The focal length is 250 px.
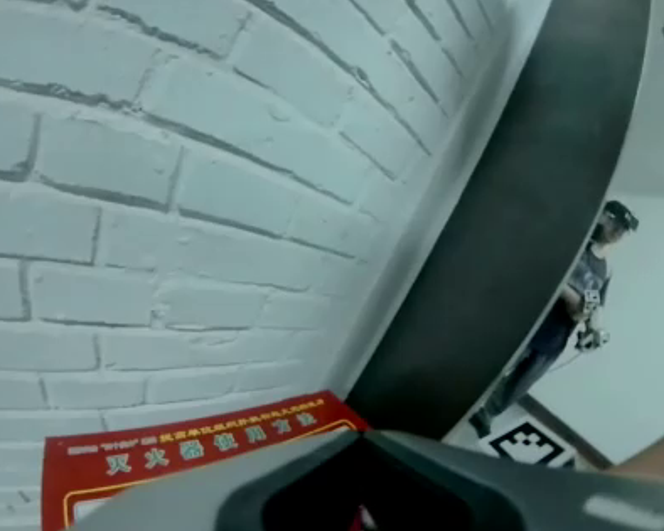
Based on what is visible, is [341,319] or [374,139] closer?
[374,139]

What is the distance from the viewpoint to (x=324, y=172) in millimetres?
268

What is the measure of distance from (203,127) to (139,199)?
7.6 cm

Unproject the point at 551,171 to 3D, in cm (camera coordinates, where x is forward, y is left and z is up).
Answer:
(33.5, -35.6, 17.0)

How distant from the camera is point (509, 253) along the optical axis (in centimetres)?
36.6

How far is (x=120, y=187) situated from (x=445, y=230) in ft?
1.482

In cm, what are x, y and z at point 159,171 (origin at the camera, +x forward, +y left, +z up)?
(18.0, 13.5, 7.8)

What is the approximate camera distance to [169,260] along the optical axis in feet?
0.685

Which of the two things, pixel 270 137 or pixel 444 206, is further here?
pixel 444 206

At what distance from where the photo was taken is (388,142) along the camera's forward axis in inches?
11.65

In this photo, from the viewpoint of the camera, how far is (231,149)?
0.678 ft

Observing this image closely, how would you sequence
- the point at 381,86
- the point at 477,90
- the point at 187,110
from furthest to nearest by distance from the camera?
the point at 477,90 > the point at 381,86 > the point at 187,110

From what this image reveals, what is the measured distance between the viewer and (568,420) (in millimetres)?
1591

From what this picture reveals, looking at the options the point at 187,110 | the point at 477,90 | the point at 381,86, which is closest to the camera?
the point at 187,110

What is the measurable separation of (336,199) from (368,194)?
4.8cm

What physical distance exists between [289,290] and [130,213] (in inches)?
7.35

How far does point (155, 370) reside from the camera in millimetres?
233

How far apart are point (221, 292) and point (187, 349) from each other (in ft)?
0.257

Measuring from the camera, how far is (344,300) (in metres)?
0.384

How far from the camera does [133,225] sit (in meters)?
0.180

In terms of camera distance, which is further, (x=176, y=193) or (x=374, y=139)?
(x=374, y=139)

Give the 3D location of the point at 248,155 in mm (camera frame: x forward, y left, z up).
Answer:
(218, 73, 98)
